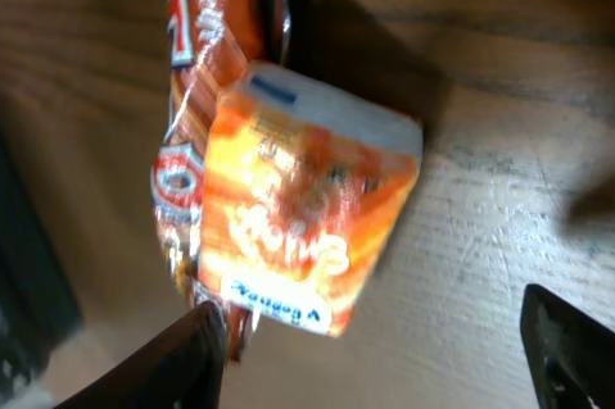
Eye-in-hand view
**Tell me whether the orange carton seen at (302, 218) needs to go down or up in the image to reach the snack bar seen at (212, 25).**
Up.

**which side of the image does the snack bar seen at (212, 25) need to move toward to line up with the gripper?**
Right.

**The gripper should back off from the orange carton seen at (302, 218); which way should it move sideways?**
Right.

